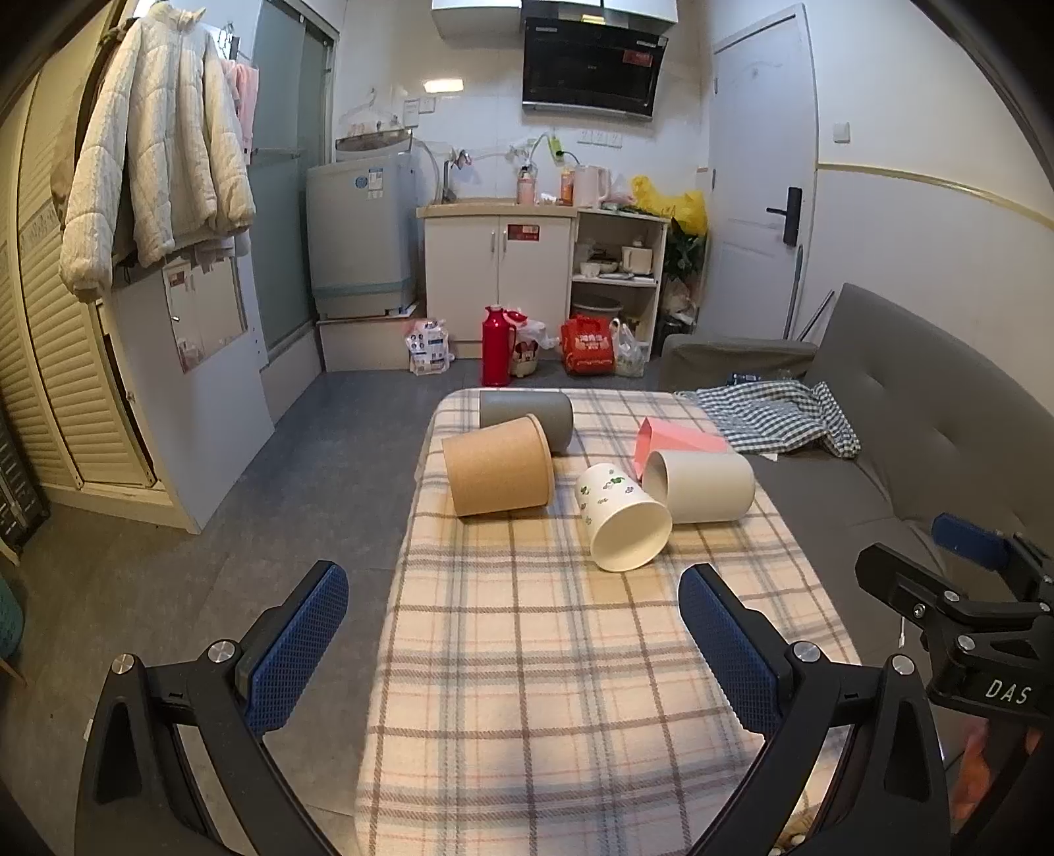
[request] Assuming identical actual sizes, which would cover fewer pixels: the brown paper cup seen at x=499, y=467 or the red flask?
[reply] The red flask
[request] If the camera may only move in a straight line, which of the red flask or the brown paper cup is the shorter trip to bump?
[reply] The brown paper cup
